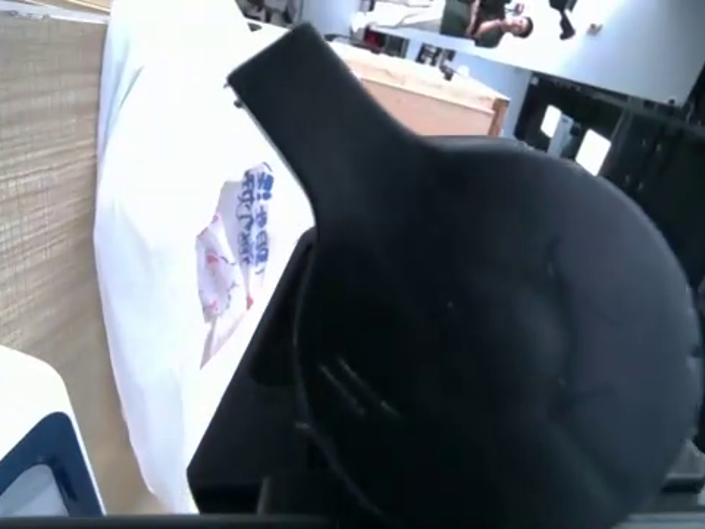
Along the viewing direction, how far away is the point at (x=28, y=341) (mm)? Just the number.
228

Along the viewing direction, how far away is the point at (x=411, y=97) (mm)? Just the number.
695

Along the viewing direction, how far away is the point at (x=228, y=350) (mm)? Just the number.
398

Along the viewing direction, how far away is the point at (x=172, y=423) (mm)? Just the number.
232

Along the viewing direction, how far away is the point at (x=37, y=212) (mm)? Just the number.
211

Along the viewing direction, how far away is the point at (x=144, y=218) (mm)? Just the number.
203

